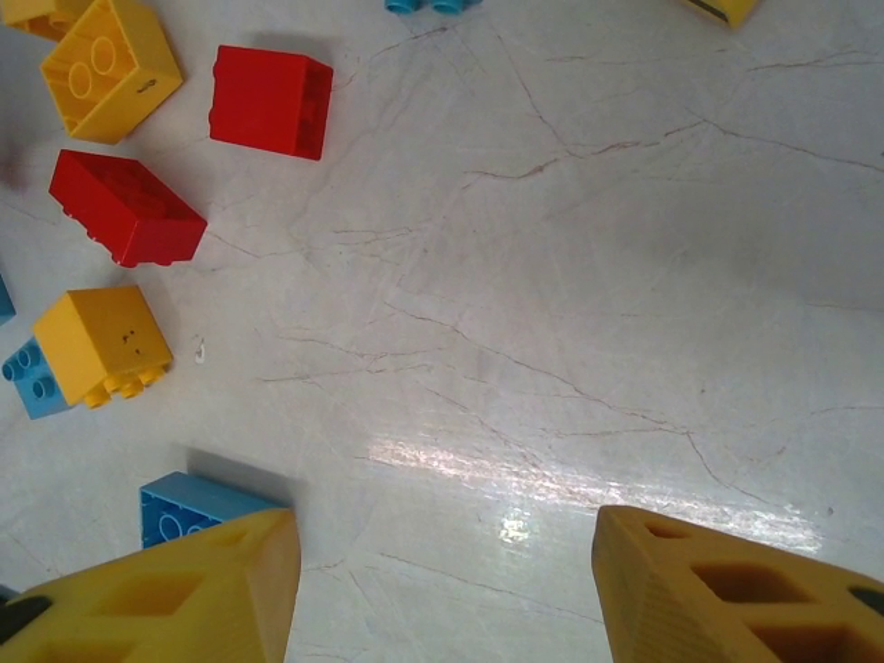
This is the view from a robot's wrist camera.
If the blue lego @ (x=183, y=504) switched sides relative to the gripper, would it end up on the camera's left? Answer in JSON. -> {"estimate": "no"}
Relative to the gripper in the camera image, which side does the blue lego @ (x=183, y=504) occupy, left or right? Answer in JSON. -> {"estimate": "left"}
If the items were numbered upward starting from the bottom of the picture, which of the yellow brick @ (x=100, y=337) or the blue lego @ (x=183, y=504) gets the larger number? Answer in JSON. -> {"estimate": "the yellow brick"}
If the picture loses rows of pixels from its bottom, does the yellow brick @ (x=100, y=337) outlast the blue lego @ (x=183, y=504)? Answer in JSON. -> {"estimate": "yes"}
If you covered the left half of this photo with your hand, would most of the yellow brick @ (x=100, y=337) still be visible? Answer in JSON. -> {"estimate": "no"}
